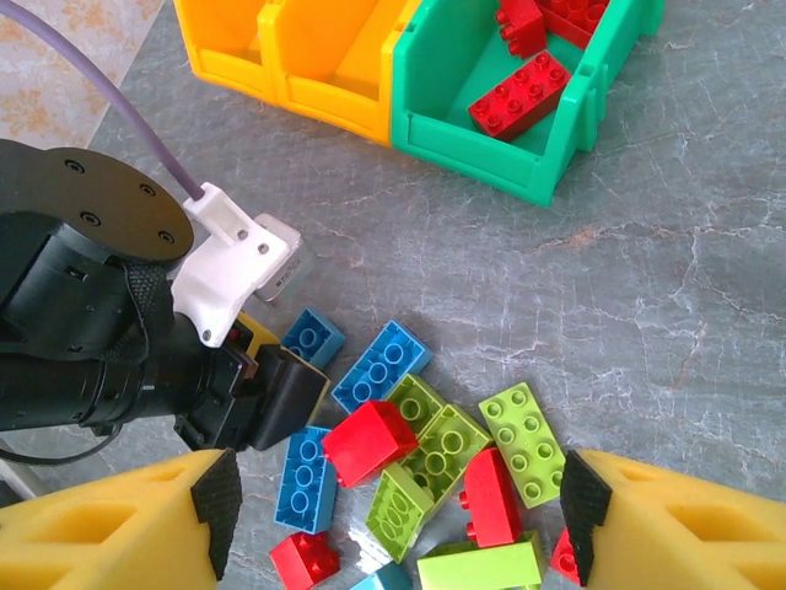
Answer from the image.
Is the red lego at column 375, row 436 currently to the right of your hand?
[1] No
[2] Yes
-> 1
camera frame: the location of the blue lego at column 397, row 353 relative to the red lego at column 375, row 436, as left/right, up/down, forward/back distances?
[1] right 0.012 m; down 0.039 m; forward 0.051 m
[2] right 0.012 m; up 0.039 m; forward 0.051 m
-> 2
